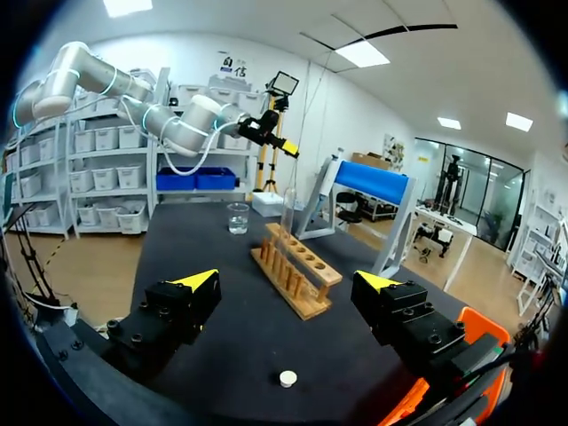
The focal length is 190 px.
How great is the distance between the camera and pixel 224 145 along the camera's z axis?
176.9 cm

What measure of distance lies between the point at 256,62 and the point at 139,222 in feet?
8.153

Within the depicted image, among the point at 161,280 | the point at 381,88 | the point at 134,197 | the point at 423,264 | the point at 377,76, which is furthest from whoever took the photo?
the point at 381,88

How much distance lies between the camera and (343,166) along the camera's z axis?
0.512 metres

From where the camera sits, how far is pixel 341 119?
10.159ft

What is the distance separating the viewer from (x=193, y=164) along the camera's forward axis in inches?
84.83

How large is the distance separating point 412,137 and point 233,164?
538.2 centimetres

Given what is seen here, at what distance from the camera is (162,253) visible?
0.396 m

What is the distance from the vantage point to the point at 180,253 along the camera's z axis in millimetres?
416

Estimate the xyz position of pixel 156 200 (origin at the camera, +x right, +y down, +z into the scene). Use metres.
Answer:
(-1.356, -0.072, 1.593)

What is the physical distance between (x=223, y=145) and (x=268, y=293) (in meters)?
1.774

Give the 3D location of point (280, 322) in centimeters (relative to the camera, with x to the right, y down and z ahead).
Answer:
(-1.2, 20.1, 28.2)

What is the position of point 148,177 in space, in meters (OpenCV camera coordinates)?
(-1.385, -0.299, 1.472)

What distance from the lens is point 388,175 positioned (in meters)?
0.394

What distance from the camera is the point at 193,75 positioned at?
5.598 feet

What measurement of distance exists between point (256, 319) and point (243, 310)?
3.2cm

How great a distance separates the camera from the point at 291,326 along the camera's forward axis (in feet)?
0.906

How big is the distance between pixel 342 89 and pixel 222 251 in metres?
3.552

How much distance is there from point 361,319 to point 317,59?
3315 mm

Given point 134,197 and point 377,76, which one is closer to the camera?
point 134,197

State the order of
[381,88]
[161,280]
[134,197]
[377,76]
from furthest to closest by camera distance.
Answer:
[381,88]
[377,76]
[134,197]
[161,280]

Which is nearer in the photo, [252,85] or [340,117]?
[252,85]

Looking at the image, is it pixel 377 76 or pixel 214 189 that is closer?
pixel 214 189
